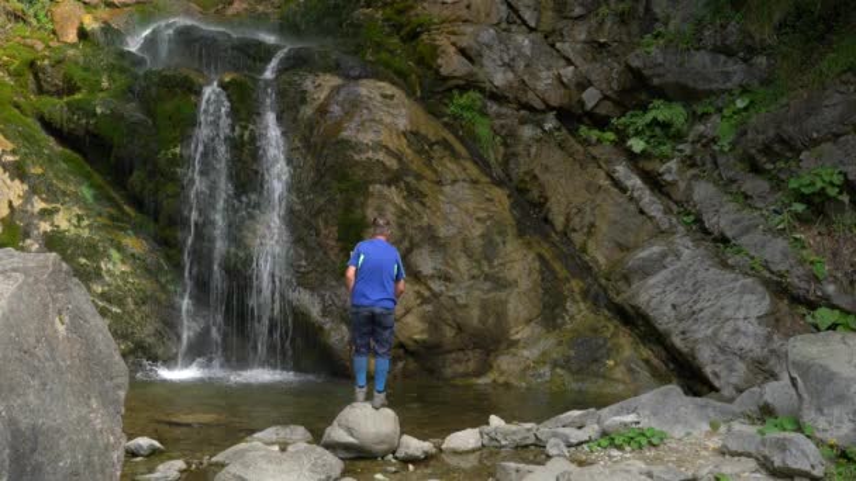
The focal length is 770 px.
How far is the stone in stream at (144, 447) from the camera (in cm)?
585.5
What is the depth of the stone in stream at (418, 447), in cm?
598.8
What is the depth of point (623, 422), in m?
6.34
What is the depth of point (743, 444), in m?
5.65
